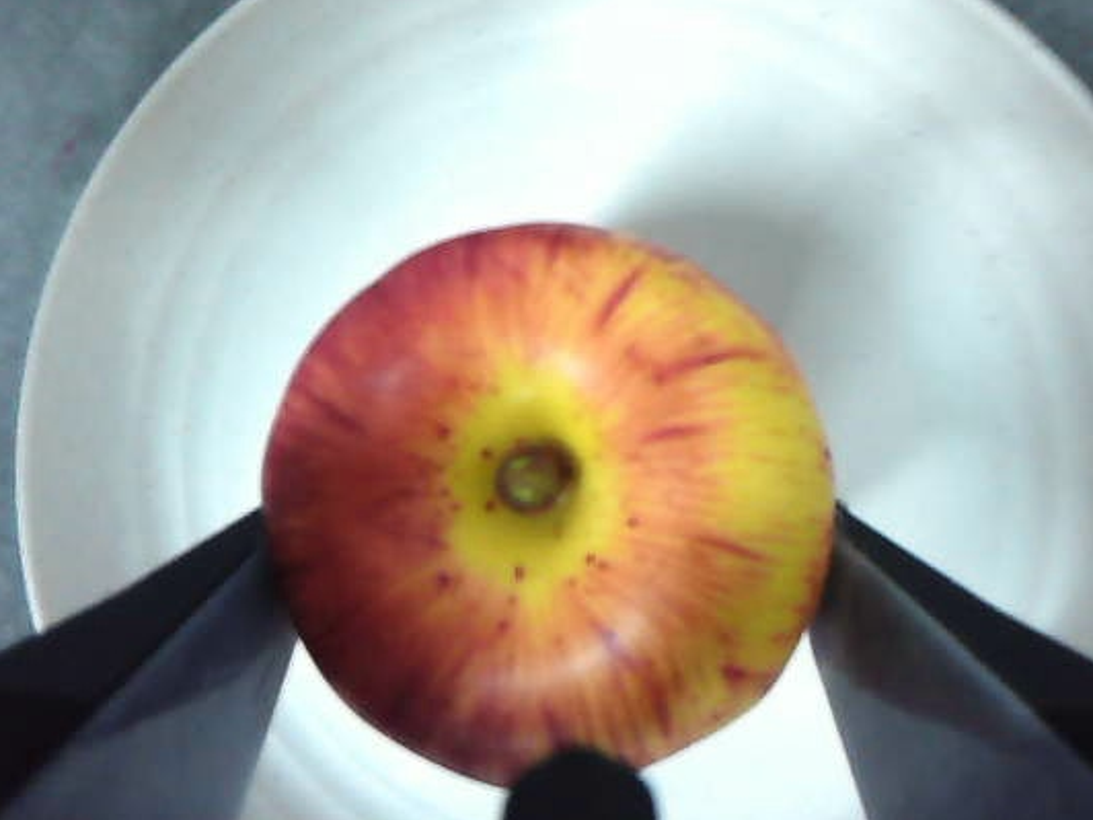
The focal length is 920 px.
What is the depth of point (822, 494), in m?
0.10
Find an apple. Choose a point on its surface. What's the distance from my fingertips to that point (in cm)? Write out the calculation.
Where the fingertips would meet: pixel (576, 556), depth ≈ 12.3 cm
Apple: pixel (549, 506), depth ≈ 10.0 cm
Forward = object depth - fingertip depth = 10.0 - 12.3 = -2.3 cm
Right of the fingertips ≈ -0.3 cm
Down from the fingertips ≈ -1.1 cm
Total distance = √(forward² + right² + down²) = √((-2.3)² + (-0.3)² + (-1.1)²) = 2.6 cm
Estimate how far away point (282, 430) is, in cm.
10.6
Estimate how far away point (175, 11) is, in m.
0.19
